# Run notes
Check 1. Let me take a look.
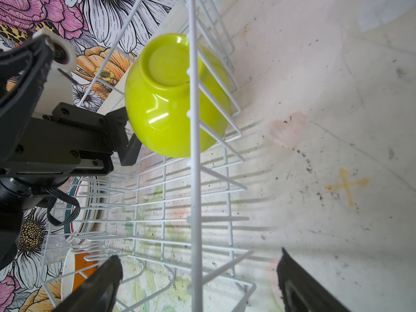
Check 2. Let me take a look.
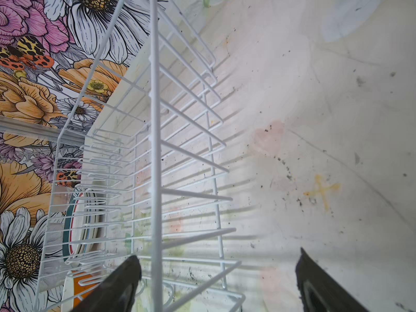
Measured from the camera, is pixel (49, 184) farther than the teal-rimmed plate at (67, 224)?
Yes.
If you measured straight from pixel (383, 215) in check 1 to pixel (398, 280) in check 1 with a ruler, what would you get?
4 cm.
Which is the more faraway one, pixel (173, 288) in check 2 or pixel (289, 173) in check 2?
Pixel (173, 288) in check 2.
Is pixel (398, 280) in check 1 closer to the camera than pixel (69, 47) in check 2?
Yes.
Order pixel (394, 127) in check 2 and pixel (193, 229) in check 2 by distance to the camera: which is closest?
Pixel (394, 127) in check 2.
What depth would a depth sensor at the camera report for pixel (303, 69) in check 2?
16 cm.
